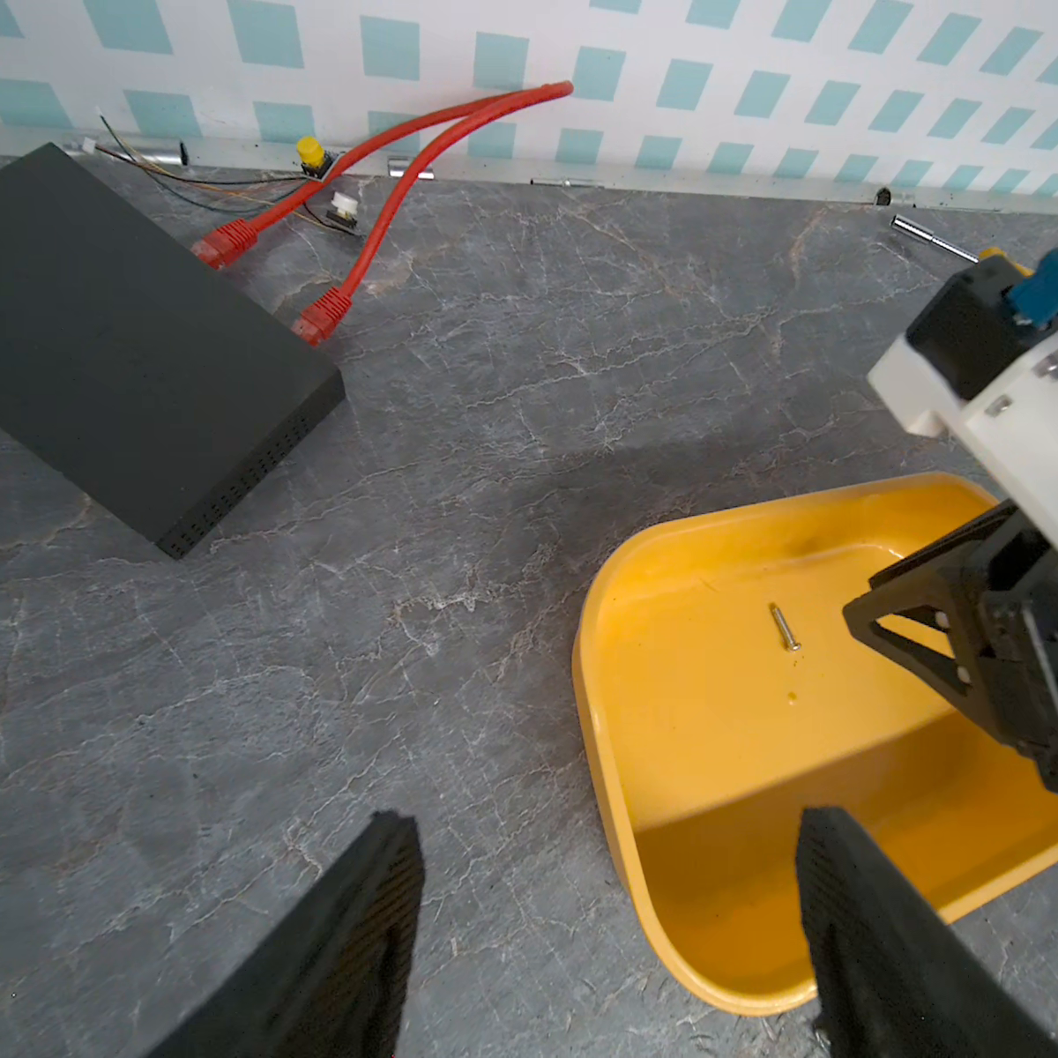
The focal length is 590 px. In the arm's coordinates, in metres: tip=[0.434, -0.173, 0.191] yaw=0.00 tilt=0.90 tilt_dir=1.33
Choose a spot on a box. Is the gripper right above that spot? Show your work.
Box: pixel (709, 780)
Spot straight below the gripper: (483, 805)
Offset right in the image ≈ 0.104 m
Offset up in the image ≈ 0.009 m
Image right, in the arm's axes = (cos(yaw), sin(yaw)) = (cos(0.00), sin(0.00)) = (1.000, 0.000)
Image up, in the arm's axes = (-sin(yaw), cos(yaw)) = (0.000, 1.000)
Move = offset right × image right + offset up × image up = 0.104 × (1.000, 0.000) + 0.009 × (0.000, 1.000) = (0.104, 0.009) m
New position = tip + move = (0.434, -0.173) + (0.104, 0.009) = (0.538, -0.164) m
Distance to move = √(0.104² + 0.009²) = 0.104 m
Lined up (within 0.02 m)? 0.104 ≥ 0.02, so no
